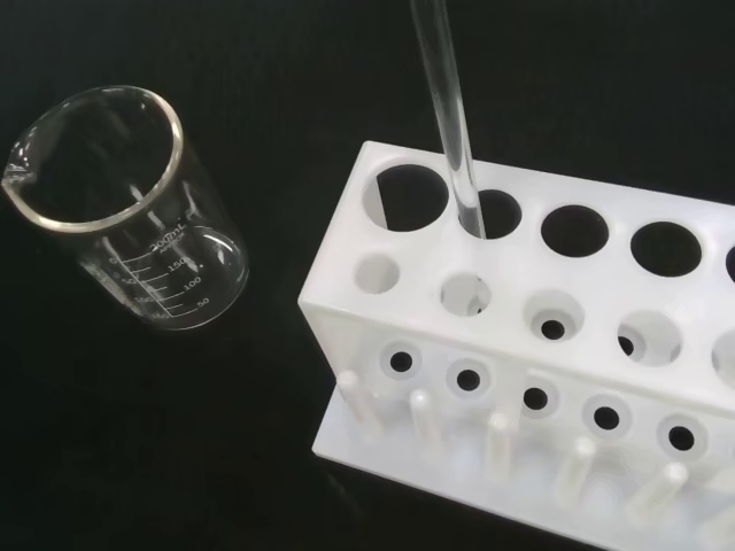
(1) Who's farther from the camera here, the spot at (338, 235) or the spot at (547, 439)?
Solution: the spot at (547, 439)
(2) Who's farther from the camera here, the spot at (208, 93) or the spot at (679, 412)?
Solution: the spot at (208, 93)
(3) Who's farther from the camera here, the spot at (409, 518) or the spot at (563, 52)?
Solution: the spot at (563, 52)
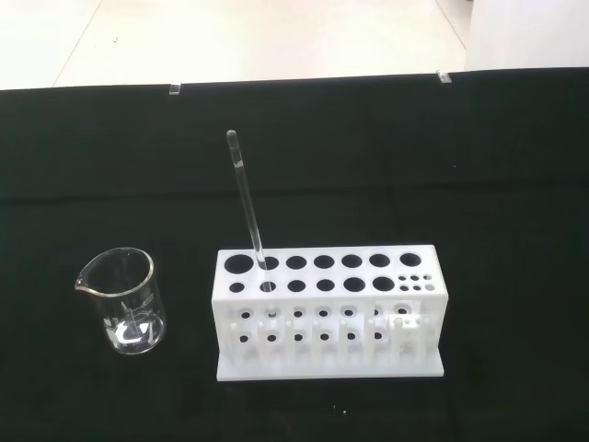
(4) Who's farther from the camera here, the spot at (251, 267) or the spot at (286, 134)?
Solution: the spot at (286, 134)
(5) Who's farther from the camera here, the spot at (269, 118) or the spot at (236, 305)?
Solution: the spot at (269, 118)
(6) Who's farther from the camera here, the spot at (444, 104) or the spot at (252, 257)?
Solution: the spot at (444, 104)
